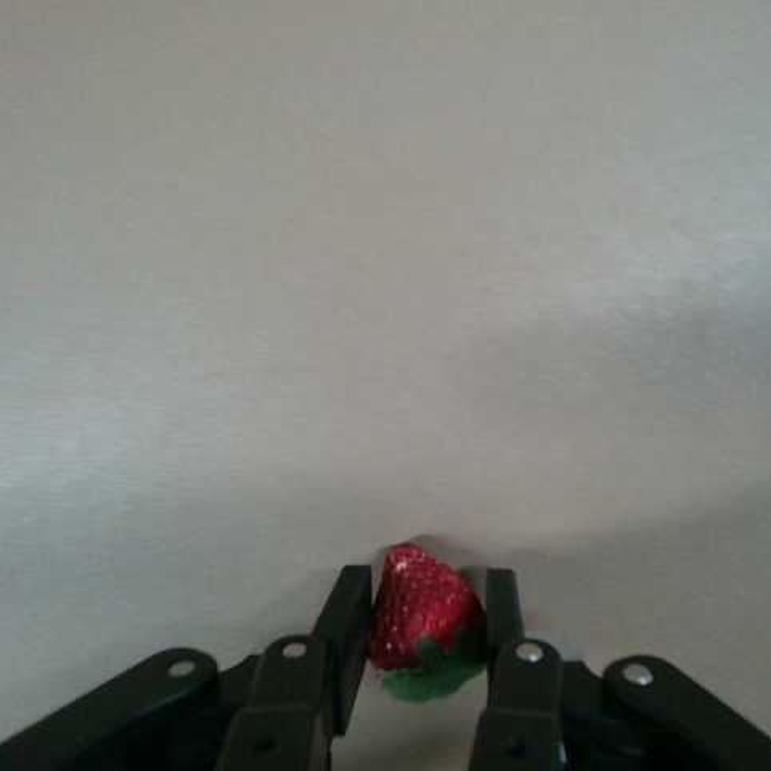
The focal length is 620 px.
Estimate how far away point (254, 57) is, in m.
0.167
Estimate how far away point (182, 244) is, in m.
0.167
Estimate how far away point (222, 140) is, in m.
0.167
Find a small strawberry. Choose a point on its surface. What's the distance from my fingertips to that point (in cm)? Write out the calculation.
Where the fingertips would meet: at (426, 627), depth ~ 16.4 cm
Small strawberry: at (426, 646), depth ~ 14.0 cm
Ahead = object depth - fingertip depth = 14.0 - 16.4 = -2.4 cm
Right of the fingertips ~ 0.1 cm
Down from the fingertips ~ -0.5 cm
Distance = sqrt(ahead**2 + right**2 + down**2) = sqrt((-2.4)**2 + 0.1**2 + (-0.5)**2) = 2.5 cm
